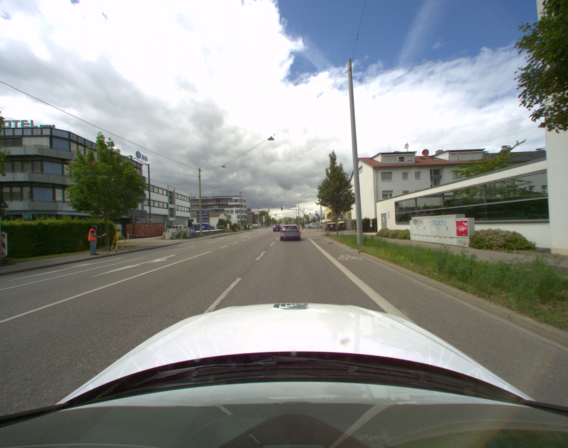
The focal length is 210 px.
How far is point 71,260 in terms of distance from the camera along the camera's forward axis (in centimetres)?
1092

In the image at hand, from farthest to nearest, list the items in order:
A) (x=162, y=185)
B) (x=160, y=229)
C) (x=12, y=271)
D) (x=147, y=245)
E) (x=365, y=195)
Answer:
(x=162, y=185) > (x=160, y=229) > (x=365, y=195) > (x=147, y=245) > (x=12, y=271)

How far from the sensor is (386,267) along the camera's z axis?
696cm

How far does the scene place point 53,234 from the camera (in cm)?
1425

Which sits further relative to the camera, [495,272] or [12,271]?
[12,271]

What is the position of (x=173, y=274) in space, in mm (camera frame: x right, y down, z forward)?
(-3441, 1535, 6394)

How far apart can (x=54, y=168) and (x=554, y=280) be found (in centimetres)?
4534

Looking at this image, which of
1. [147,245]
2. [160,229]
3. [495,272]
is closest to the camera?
[495,272]

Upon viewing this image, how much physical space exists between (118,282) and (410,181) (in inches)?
1359

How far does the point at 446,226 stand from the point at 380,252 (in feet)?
18.0

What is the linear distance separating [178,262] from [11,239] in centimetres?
1245

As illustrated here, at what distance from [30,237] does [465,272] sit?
21647 mm

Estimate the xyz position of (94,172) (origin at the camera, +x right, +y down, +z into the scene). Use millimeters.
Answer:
(-14854, -3831, 16293)

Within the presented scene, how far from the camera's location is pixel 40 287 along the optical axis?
5.35 metres

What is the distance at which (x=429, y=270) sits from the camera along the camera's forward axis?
579cm

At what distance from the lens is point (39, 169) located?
28.5m

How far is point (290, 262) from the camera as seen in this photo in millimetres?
8200

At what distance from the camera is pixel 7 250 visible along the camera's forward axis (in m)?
12.3

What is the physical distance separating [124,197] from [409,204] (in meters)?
25.8

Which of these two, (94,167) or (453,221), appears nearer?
(453,221)

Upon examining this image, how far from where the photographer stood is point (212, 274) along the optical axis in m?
6.42

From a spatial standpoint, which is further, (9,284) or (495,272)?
(9,284)

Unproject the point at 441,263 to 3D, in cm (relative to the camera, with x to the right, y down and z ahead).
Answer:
(382, 100, 530)
